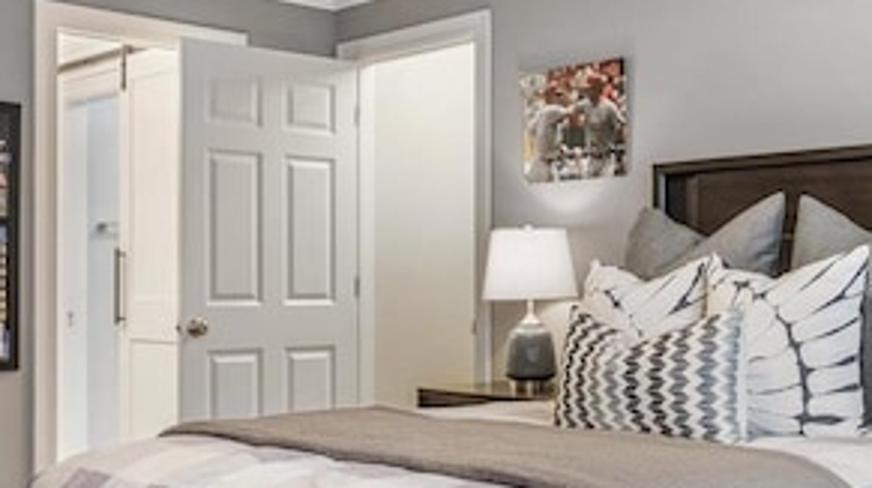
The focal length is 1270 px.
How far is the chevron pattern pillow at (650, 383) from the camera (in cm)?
256.3
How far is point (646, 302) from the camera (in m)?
2.940
